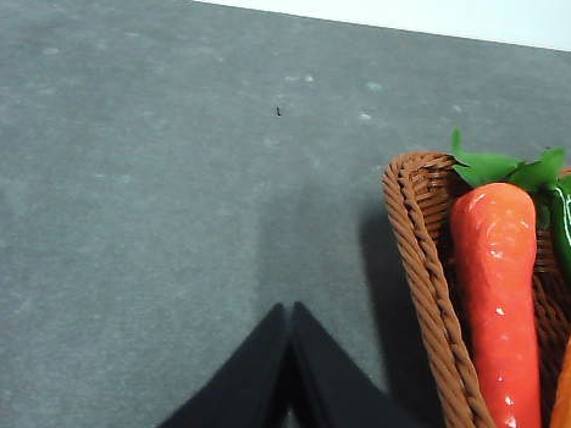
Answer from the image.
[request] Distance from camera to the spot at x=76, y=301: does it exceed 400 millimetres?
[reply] no
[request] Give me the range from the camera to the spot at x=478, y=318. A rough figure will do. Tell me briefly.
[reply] Close to 247 millimetres.
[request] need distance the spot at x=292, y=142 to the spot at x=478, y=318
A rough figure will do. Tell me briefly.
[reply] About 233 millimetres.
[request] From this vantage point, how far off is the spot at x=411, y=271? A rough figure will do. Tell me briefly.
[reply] Depth: 232 millimetres.
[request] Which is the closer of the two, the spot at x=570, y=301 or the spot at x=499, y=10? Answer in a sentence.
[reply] The spot at x=570, y=301 is closer to the camera.
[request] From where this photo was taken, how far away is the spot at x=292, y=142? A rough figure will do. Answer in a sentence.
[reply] It's 440 millimetres away.
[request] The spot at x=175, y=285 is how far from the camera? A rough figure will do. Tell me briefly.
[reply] Depth: 298 millimetres.
